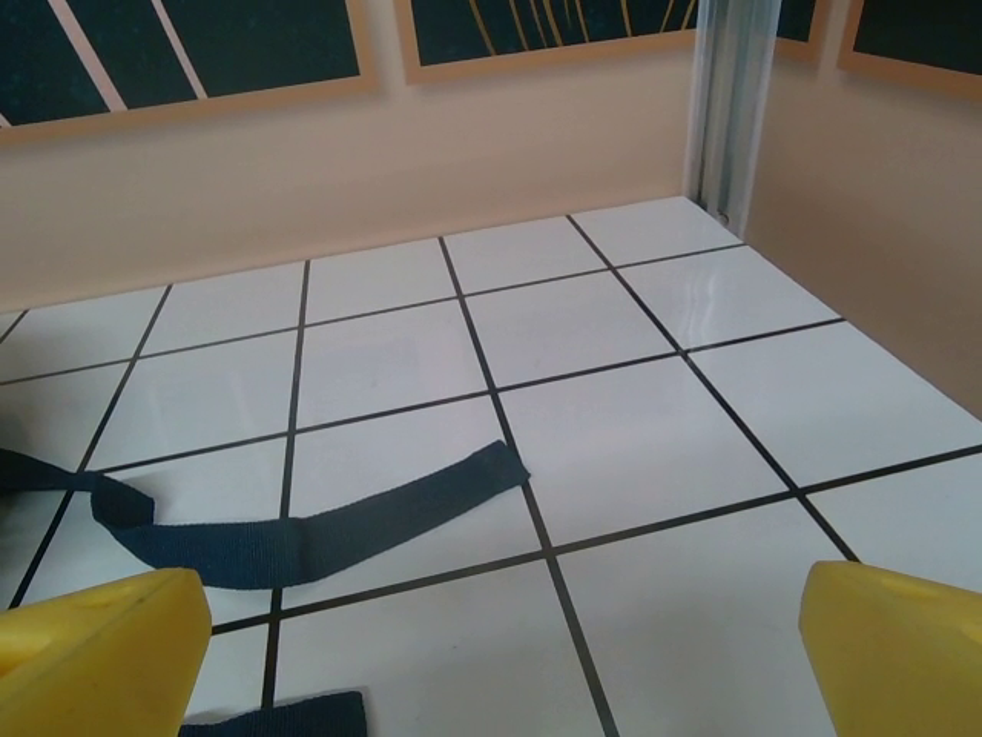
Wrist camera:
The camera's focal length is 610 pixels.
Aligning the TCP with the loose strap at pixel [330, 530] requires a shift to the left.
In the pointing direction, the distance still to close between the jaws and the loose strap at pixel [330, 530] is 4.7 in.
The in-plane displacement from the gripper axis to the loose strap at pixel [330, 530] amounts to 2.6 in left and 3.5 in down.
